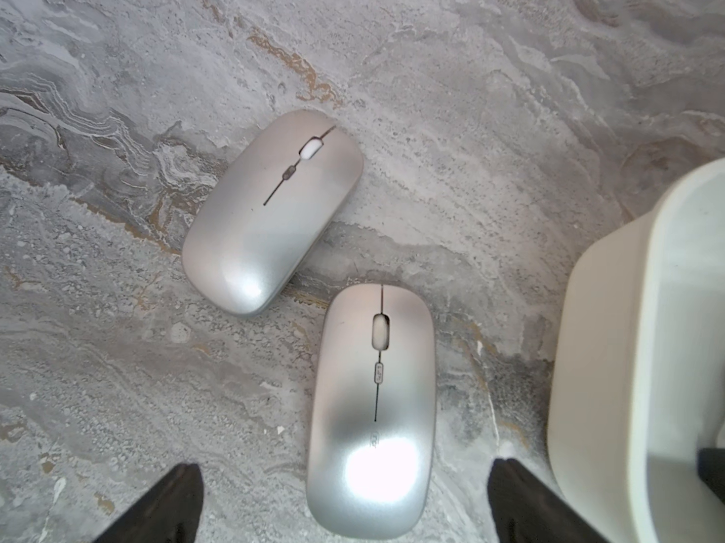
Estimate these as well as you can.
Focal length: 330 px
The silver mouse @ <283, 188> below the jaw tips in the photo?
no
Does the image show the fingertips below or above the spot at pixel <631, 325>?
below
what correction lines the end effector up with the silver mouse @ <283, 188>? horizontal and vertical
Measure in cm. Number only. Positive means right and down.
[-3.0, -5.4]
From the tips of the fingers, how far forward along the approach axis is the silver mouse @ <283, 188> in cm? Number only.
10.0
